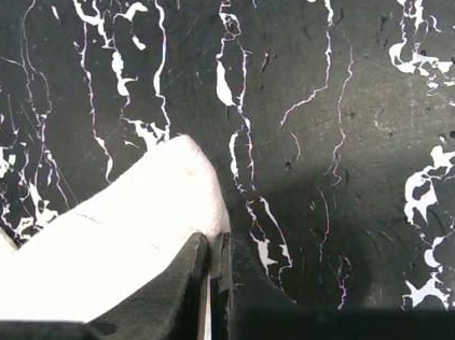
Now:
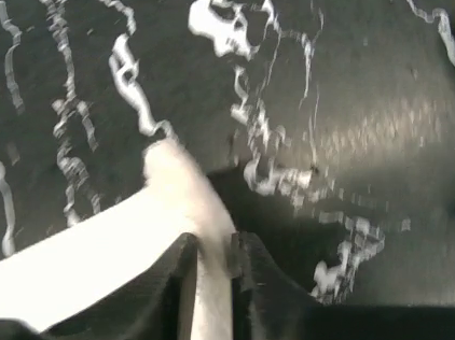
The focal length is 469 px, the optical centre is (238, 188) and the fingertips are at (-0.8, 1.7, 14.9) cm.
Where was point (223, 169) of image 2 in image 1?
[372, 43]
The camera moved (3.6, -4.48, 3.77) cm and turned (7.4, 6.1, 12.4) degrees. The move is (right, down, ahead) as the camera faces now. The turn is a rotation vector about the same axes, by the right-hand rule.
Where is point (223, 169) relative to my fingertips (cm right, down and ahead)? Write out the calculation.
Same point in image 1: (372, 43)
Lens distortion: small
Corrected for the turn = (372, 43) rotated by (-7.4, -6.1, -12.4) degrees = (290, 91)
Parallax in y = 91 - 169 = -78 px
Pixels from centre = 91 - 188 = -97 px
Depth = (focal length * move down - pixels from centre * move ahead) / parallax = (469 * (-4.48) - (-97) * 3.77) / (-78) = (-2101.12 - (-365.69)) / (-78) = -1735.43 / (-78) = 22.2 cm
Right of the camera = (x - centre x) * depth / focal length = (223 - 238) * 22.2 / 469 = -0.7 cm
Down from the camera = (y - centre y) * depth / focal length = (169 - 188) * 22.2 / 469 = -0.9 cm
From the fingertips = (right, down, depth) - fingertips = (-0.7, -0.9, 22.2) - (-0.8, 1.7, 14.9) = (0.1, -2.6, 7.3) cm
Is that point where the fingertips would close? no
